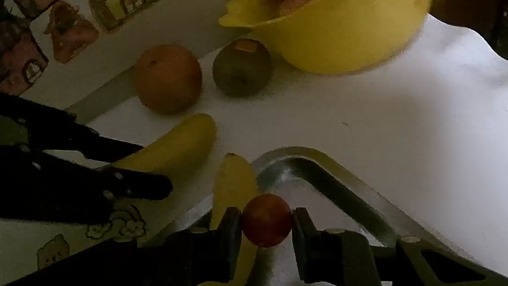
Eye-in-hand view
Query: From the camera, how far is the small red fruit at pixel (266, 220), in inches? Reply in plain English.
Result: The small red fruit at pixel (266, 220) lies at roughly 5.4 in from the camera.
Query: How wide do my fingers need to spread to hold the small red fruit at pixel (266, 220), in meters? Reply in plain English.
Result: For the small red fruit at pixel (266, 220), the width is 0.022 m.
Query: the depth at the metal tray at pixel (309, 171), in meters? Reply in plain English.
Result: The depth of the metal tray at pixel (309, 171) is 0.257 m.
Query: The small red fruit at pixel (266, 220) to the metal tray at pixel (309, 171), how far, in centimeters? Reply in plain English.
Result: Taking depth into account, the small red fruit at pixel (266, 220) and the metal tray at pixel (309, 171) are 12.4 cm apart.
